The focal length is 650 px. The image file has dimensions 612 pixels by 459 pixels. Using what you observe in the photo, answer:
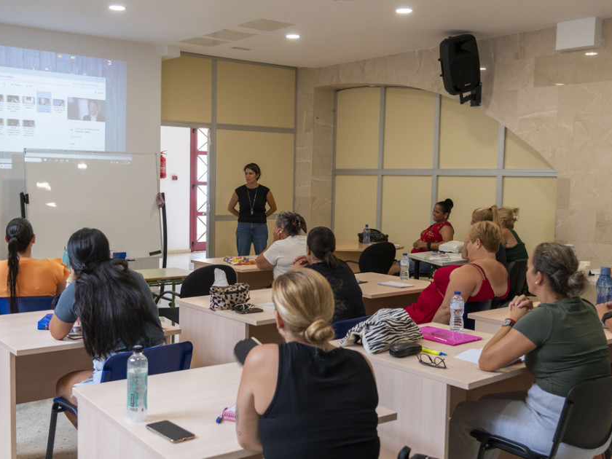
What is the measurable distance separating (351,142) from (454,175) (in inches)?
75.4

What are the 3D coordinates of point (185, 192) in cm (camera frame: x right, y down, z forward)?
(-231, -70, 1231)

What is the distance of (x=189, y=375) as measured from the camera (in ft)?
8.81

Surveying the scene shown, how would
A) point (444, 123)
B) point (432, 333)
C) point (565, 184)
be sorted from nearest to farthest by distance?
1. point (432, 333)
2. point (565, 184)
3. point (444, 123)

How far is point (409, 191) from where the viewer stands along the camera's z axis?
9.05 metres

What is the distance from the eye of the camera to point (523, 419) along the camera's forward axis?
273 cm

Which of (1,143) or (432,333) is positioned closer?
(432,333)

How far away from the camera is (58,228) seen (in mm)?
7276

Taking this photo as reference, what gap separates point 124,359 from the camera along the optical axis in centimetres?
270

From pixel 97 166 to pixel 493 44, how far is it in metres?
4.83

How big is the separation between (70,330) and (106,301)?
15.2 inches

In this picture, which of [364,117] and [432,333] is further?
[364,117]

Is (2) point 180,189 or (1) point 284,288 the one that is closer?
(1) point 284,288

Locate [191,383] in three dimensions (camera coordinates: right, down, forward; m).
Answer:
(-0.46, 0.62, 2.58)

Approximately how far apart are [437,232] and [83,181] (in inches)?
164

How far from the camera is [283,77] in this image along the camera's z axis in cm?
974

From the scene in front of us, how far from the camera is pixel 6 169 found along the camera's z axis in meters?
7.21

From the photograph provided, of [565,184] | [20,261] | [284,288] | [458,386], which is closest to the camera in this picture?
[284,288]

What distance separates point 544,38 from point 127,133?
498cm

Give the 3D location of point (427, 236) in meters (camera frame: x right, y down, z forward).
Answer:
(1.41, 0.08, 7.63)

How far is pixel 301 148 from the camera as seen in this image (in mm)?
9920

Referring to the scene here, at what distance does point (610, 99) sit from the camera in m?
6.61

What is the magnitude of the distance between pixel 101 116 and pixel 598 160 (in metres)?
5.65
